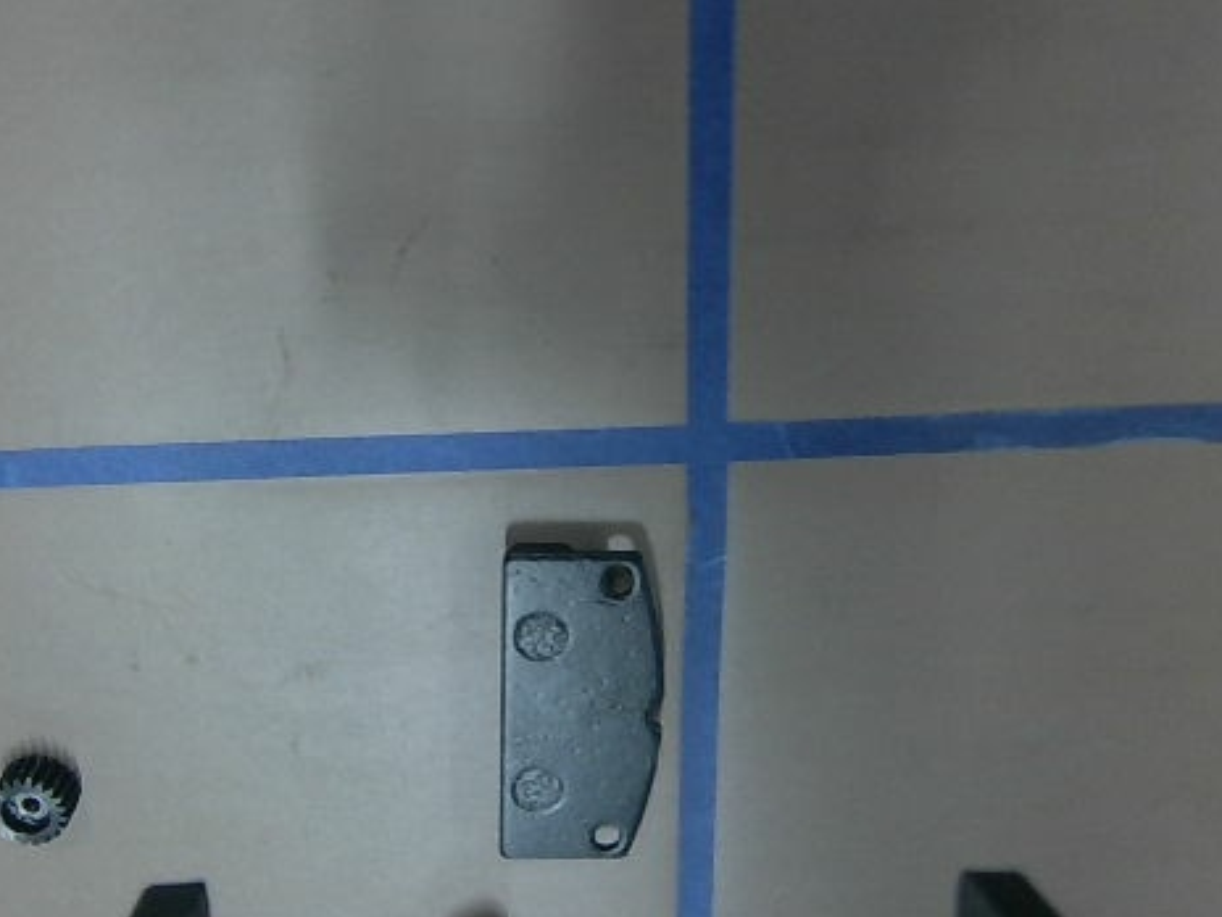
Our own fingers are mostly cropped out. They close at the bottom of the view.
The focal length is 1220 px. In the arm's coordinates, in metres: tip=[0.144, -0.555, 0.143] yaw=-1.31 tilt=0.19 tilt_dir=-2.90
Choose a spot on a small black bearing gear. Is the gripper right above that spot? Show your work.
Small black bearing gear: pixel (32, 802)
Going straight down, the gripper lands at: (535, 518)
Error right in the picture: about -0.136 m
Error up in the picture: about -0.078 m
Picture right, in the arm's axes = (cos(yaw), sin(yaw)) = (cos(-1.31), sin(-1.31)) = (0.258, -0.966)
Picture up, in the arm's axes = (-sin(yaw), cos(yaw)) = (0.966, 0.258)
Move = error right * picture right + error up * picture up = -0.136 * (0.258, -0.966) + (-0.078) * (0.966, 0.258) = (-0.110, 0.111) m
Goal = tip + move = (0.144, -0.555) + (-0.110, 0.111) = (0.034, -0.444) m
Length of the move = sqrt((-0.110)^2 + 0.111^2) = 0.156 m
Lined up (within 0.02 m)? 0.156 >= 0.02, so no
